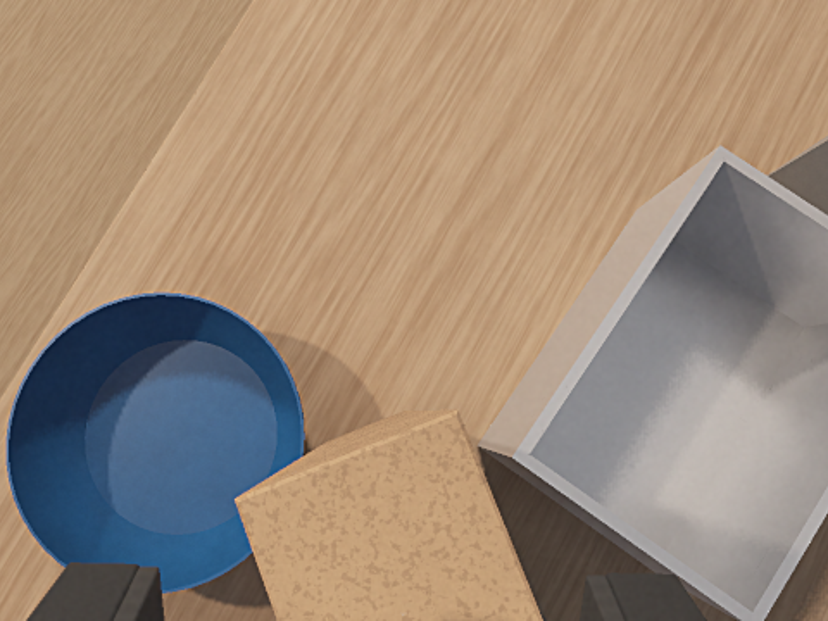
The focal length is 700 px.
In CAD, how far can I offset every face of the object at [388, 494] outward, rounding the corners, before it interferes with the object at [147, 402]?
0.3 inches
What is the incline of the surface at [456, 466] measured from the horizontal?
0°
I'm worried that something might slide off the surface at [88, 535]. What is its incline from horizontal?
64°
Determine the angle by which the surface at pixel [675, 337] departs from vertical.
90°
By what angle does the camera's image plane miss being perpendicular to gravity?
9°
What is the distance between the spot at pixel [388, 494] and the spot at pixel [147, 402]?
11.0 inches
